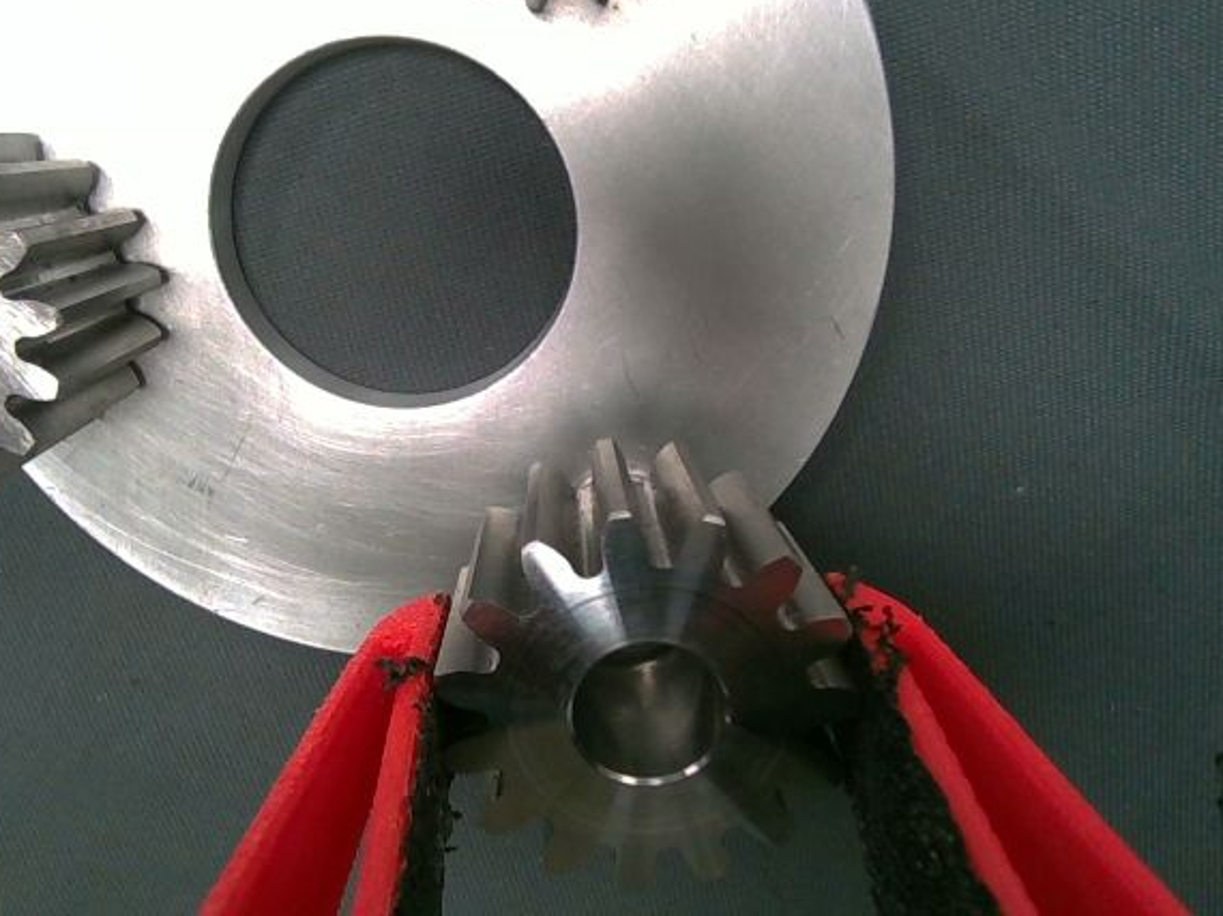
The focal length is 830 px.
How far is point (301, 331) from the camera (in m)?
0.12
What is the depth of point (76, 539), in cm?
13.4
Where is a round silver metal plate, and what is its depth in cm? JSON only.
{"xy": [726, 166], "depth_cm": 11.4}
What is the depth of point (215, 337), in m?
0.12
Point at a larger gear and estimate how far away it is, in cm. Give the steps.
Location: (644, 691)
Opposite edges: (547, 829), (744, 482)
Size in the image = sqrt((744 - 547)**2 + (829 - 482)**2) = 399 px
Actual size ~ 4.1 cm
Distance from the camera = focal length * actual size / size in the image = 830 * 4.1 / 399 = 8.5 cm
